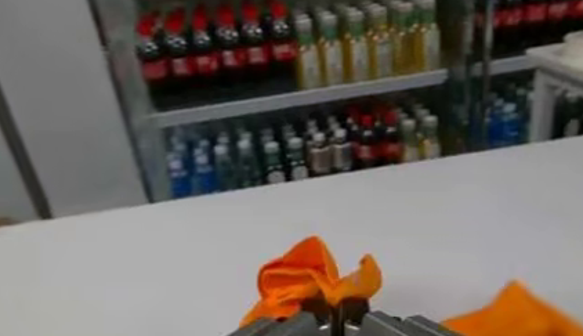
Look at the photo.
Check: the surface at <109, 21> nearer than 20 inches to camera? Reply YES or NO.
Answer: NO
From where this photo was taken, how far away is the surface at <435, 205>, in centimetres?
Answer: 55.4
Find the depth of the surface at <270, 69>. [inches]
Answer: 51.4
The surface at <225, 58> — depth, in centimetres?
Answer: 126.6
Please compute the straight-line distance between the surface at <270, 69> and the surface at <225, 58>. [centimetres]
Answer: 12.7
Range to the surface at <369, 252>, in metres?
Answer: 0.489
